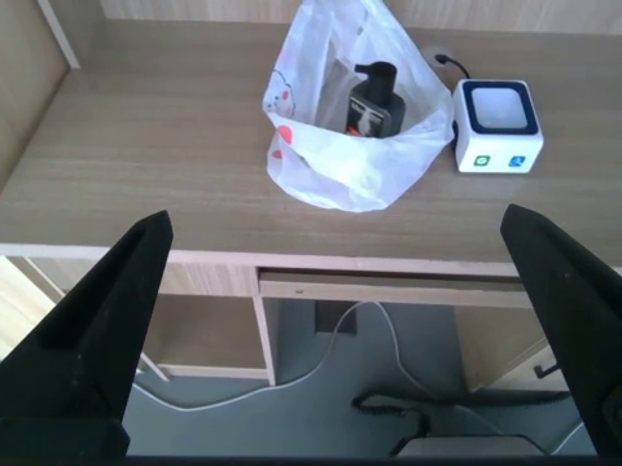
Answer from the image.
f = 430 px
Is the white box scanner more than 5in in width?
no
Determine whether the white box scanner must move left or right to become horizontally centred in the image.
left
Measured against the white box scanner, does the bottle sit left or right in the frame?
left
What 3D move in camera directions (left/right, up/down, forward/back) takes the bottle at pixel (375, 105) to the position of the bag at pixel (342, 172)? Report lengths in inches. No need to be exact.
left 1in, down 3in, back 0in
